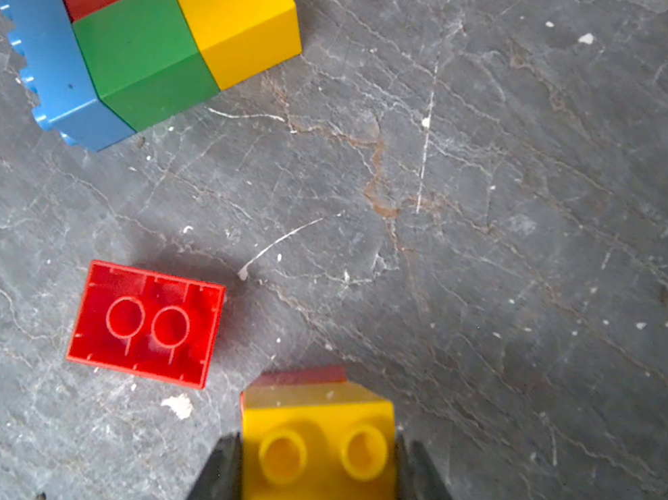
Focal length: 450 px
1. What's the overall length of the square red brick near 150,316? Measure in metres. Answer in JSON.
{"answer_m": 0.046}
